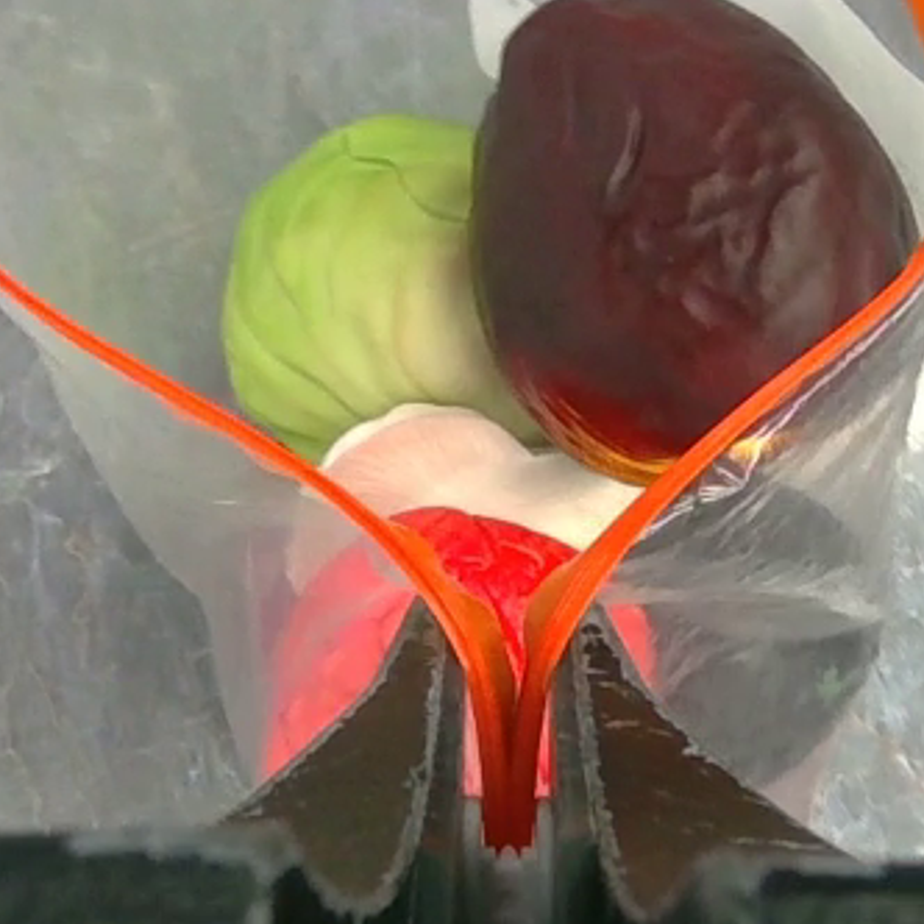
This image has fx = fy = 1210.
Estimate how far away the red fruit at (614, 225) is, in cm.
19.4
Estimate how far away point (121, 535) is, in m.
0.395
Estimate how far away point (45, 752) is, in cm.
38.6
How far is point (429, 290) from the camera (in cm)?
22.6
